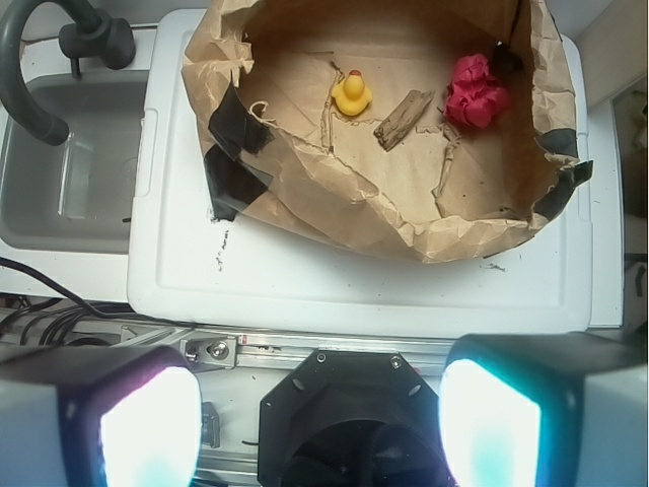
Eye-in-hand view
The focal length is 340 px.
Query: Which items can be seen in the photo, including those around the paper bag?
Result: Paper bag, toy duck, piece of wood, crumpled pink-red item, sink, faucet, white lid
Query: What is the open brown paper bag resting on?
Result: The brown paper bag is resting on a flat white lid-like surface.
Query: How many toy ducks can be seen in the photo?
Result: One
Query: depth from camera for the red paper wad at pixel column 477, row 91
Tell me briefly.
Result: Depth: 257mm.
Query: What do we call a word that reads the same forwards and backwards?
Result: A palindrome
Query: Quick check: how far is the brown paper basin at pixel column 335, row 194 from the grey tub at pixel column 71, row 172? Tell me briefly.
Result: Approximately 332mm.
